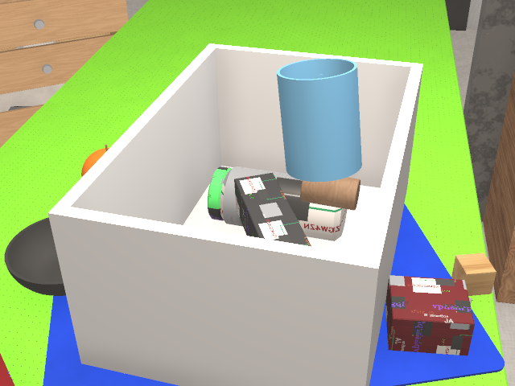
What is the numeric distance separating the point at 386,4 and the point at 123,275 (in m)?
1.140

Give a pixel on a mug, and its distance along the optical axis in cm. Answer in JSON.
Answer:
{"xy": [320, 119], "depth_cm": 66.4}

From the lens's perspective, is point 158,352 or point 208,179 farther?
point 208,179

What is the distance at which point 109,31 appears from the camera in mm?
1970

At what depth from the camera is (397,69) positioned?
30.57 inches

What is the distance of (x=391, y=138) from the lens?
82.5 cm

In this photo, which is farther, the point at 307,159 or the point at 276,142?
the point at 276,142

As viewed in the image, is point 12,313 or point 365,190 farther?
point 365,190

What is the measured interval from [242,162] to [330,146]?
247mm

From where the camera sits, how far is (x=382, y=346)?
641mm

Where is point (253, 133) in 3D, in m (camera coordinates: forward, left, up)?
(0.876, 0.006, 0.077)

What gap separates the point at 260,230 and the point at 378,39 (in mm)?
795

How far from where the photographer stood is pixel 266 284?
0.510 meters

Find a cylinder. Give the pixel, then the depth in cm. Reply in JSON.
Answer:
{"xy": [332, 193], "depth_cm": 70.4}

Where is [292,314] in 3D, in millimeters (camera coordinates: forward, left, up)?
(519, -27, -93)

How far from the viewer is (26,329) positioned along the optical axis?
670mm

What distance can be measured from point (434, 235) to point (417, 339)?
0.196 metres

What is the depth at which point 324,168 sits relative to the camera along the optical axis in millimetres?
686

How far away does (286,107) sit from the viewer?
0.679m
